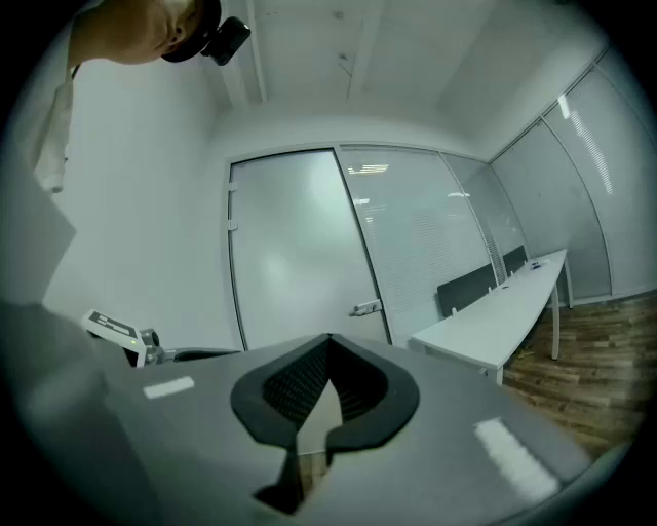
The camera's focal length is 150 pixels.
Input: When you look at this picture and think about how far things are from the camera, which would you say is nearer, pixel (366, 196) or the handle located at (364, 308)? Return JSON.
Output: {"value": "handle located at (364, 308)"}
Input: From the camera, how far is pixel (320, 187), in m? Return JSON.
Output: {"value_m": 1.061}
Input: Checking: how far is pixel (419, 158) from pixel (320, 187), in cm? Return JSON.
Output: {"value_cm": 110.1}
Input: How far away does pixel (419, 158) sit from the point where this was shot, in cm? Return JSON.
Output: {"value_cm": 126.8}
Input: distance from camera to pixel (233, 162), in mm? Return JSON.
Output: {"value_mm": 1019}
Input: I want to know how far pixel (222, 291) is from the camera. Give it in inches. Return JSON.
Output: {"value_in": 32.1}
